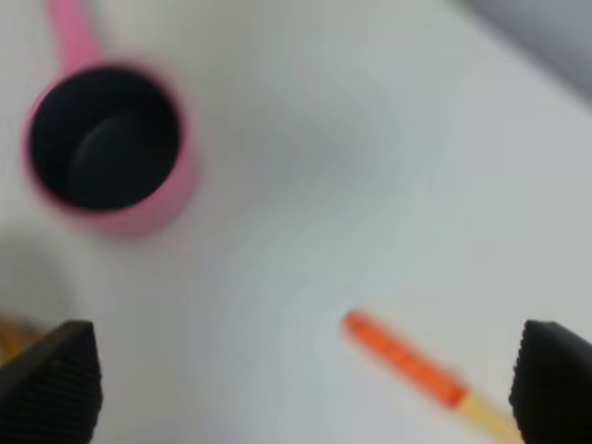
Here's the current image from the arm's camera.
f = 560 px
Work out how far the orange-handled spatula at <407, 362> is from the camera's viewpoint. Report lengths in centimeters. 32.0
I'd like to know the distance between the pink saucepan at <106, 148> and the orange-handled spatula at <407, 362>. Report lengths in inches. 8.6
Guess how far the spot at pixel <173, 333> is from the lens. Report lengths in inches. 12.7
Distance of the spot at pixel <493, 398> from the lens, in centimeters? 31.8
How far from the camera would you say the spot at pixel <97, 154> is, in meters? 0.342
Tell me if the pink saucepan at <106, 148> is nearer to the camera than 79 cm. yes
